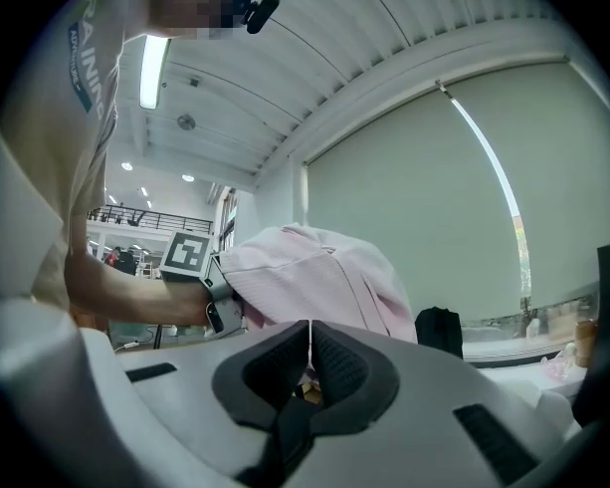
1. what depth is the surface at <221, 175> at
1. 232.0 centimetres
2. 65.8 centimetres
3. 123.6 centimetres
1
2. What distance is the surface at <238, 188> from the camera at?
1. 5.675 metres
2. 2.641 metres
2
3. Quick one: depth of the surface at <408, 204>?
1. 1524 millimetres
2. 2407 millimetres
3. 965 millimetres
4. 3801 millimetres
3
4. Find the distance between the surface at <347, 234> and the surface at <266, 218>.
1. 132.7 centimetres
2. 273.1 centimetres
1
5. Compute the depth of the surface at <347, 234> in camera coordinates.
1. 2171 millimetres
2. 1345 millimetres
2
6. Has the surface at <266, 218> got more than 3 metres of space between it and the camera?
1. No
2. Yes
1
